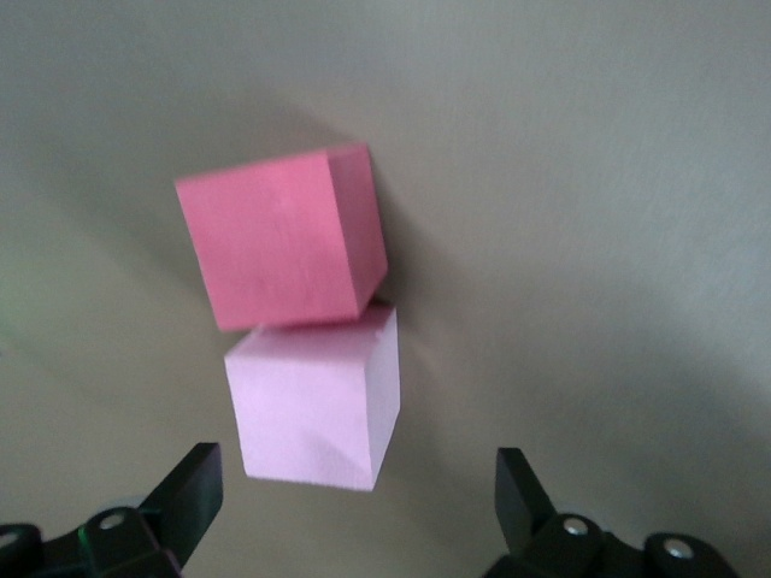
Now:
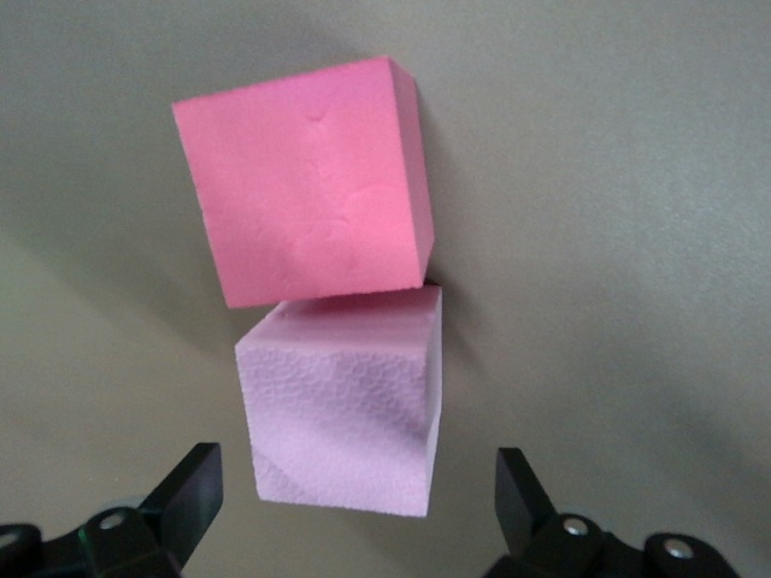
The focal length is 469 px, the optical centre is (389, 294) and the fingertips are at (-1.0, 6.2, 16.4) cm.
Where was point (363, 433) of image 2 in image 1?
[321, 426]
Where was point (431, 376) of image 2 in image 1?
[380, 379]
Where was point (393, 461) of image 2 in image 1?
[345, 447]
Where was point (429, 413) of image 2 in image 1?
[373, 410]
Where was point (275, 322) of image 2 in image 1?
[256, 337]
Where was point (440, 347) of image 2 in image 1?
[394, 349]
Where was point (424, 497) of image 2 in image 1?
[370, 474]
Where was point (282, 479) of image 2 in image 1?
[263, 460]
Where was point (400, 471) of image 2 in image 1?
[351, 455]
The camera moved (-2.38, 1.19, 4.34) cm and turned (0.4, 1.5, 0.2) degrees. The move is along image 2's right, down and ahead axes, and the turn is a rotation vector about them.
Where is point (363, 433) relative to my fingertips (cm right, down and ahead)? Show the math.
In image 1: (321, 426)
Lens distortion: small
Without the rotation = (321, 426) rotated by (-0.4, -1.5, -0.2) degrees = (309, 430)
Shift in x = 309 - 363 = -54 px
Pixels from centre = 309 - 389 = -80 px
Depth = (focal length * move right - pixels from centre * move ahead) / shift = (469 * (-2.38) - (-80) * 4.34) / (-54) = (-1116.22 - (-347.2)) / (-54) = -769.02 / (-54) = 14.2 cm
Right of the camera = (x - centre x) * depth / focal length = (363 - 389) * 14.2 / 469 = -0.8 cm
Down from the camera = (y - centre y) * depth / focal length = (433 - 294) * 14.2 / 469 = 4.2 cm
From the fingertips = (right, down, depth) - fingertips = (-0.8, 4.2, 14.2) - (-1.0, 6.2, 16.4) = (0.2, -2.0, -2.2) cm
Between the fingers? no
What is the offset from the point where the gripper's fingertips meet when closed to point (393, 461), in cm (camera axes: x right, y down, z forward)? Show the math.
In image 1: (345, 447)
Lens distortion: small
Without the rotation = (345, 447) rotated by (-0.4, -1.5, -0.2) degrees = (333, 451)
Shift in x = 333 - 393 = -60 px
Pixels from centre = 333 - 389 = -56 px
Depth = (focal length * move right - pixels from centre * move ahead) / shift = (469 * (-2.38) - (-56) * 4.34) / (-60) = (-1116.22 - (-243.04)) / (-60) = -873.18 / (-60) = 14.6 cm
Right of the camera = (x - centre x) * depth / focal length = (393 - 389) * 14.6 / 469 = 0.1 cm
Down from the camera = (y - centre y) * depth / focal length = (461 - 294) * 14.6 / 469 = 5.2 cm
From the fingertips = (right, down, depth) - fingertips = (0.1, 5.2, 14.6) - (-1.0, 6.2, 16.4) = (1.1, -1.0, -1.8) cm
Between the fingers? maybe
